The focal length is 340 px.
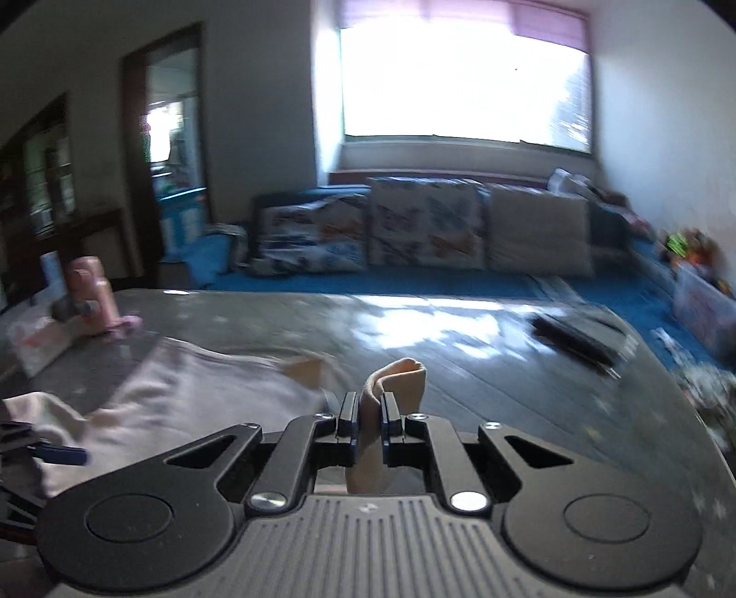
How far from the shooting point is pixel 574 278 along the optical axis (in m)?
1.514

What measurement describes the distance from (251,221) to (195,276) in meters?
0.618

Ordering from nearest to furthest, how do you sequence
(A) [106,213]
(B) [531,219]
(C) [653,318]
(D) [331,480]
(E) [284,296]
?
(D) [331,480], (E) [284,296], (C) [653,318], (B) [531,219], (A) [106,213]

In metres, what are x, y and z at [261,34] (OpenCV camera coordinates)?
(-0.666, -1.780, 1.497)

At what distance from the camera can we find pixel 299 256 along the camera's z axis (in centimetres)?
167.1

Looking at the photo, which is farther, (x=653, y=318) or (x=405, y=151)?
(x=405, y=151)

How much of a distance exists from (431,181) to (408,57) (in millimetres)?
1390

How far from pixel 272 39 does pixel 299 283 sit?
158.3 centimetres

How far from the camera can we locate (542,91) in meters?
2.001

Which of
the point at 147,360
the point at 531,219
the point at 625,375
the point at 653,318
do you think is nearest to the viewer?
the point at 625,375

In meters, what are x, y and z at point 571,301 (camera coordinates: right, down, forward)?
(0.886, -0.078, 1.300)

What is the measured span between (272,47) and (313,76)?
366 mm

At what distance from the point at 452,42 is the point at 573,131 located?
47.18 inches

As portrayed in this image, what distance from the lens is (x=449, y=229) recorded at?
167.7 cm

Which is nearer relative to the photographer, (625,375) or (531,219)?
(625,375)

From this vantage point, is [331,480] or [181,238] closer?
[331,480]

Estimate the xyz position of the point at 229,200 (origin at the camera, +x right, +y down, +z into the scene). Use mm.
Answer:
(-917, -783, 2033)

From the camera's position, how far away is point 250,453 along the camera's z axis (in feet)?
0.256

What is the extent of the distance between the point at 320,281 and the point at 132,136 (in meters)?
2.084

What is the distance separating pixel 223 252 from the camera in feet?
5.418

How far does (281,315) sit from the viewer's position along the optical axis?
0.569 metres

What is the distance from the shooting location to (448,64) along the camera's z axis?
2.058 metres

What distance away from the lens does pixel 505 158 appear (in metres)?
2.207
